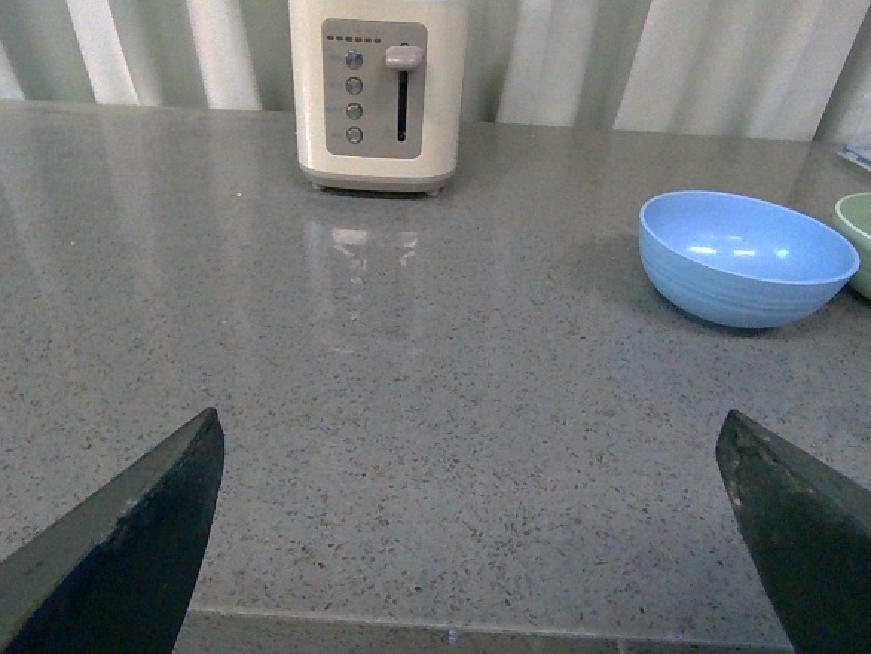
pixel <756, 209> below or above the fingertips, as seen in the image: Above
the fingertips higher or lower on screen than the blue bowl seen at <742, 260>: Lower
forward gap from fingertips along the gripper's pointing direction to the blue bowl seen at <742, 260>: 31.0 centimetres
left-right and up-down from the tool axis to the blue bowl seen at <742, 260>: Right 23.4 centimetres, down 11.7 centimetres
